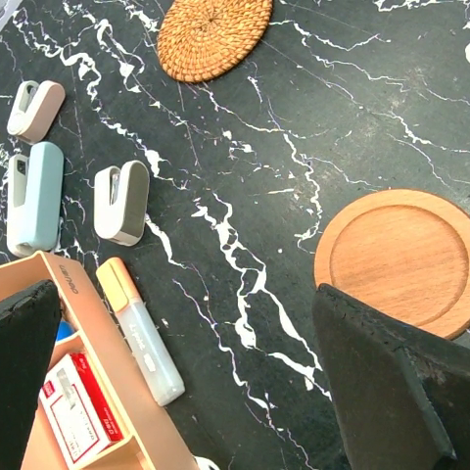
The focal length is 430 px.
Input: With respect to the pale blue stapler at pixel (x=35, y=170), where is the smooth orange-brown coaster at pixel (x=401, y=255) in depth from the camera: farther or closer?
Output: closer
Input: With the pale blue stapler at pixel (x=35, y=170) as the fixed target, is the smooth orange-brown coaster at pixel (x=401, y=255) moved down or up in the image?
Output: up
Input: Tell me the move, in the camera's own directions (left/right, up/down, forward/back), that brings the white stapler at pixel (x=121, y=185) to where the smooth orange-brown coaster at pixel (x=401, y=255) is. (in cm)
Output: right by 17.0, then down by 5.0, then back by 9.4
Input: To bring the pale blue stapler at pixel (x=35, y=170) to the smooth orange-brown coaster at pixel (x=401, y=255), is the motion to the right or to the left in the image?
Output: right
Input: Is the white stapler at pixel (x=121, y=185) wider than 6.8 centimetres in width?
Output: no
